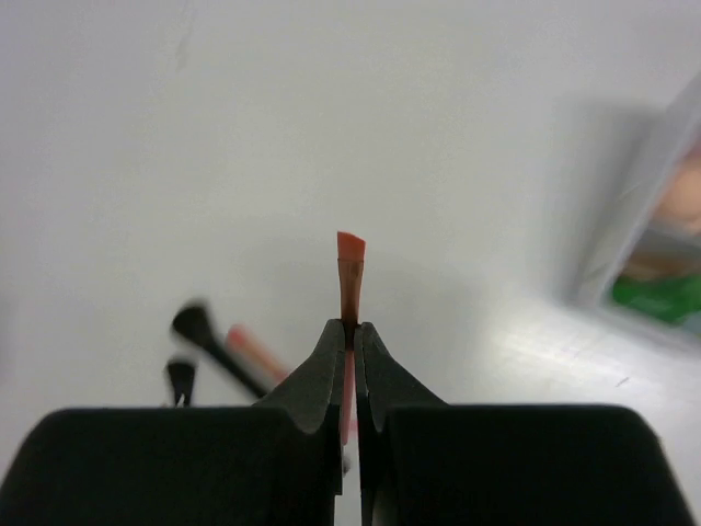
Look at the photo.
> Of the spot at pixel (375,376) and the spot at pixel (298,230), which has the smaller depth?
spot at pixel (375,376)
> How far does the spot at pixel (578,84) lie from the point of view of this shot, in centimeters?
30.7
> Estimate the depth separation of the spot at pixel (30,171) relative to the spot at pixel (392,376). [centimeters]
32.8
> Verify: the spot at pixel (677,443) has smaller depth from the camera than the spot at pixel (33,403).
Yes.
